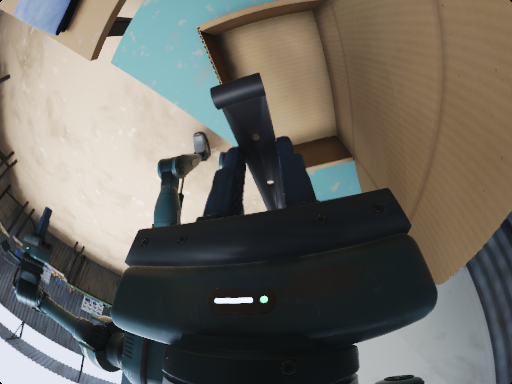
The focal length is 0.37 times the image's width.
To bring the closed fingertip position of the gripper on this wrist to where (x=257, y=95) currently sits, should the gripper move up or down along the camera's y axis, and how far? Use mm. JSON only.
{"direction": "up", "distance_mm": 27}

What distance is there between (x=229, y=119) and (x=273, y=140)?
3.6 centimetres

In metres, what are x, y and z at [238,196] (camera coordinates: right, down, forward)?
(-0.011, 0.003, 0.116)

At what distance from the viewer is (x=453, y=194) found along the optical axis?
0.275 ft

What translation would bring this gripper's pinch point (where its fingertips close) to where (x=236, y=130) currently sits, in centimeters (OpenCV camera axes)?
(-1.8, -1.3, -1.6)

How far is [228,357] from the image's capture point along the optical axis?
28mm

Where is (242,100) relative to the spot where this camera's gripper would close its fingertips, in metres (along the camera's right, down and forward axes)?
(-0.012, -0.025, -0.040)

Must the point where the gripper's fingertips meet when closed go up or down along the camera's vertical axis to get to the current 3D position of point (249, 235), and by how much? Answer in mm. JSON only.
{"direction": "down", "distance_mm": 46}

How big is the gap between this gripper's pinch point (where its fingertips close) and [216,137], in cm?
112.3

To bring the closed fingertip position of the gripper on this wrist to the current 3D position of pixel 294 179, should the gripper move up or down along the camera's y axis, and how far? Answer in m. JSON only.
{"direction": "down", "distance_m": 0.025}

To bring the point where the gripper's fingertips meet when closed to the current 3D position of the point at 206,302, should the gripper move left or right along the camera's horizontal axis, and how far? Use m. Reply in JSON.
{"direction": "left", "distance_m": 0.017}

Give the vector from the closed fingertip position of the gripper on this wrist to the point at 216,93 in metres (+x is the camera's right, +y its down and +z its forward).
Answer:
(-0.028, -0.028, -0.045)

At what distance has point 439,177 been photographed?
0.098 m

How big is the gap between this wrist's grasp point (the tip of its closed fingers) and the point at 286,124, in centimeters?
22.3

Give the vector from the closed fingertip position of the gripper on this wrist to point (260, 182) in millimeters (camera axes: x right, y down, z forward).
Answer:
(0, 23, 16)

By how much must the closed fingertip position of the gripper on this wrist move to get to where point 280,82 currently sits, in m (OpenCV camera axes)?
(0.038, -0.156, 0.140)

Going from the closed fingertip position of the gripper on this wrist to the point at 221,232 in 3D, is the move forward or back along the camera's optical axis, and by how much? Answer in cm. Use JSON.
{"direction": "back", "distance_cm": 8.3}

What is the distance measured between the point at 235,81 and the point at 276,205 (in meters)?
0.118

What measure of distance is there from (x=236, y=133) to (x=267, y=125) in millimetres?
23

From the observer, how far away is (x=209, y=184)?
1458 millimetres
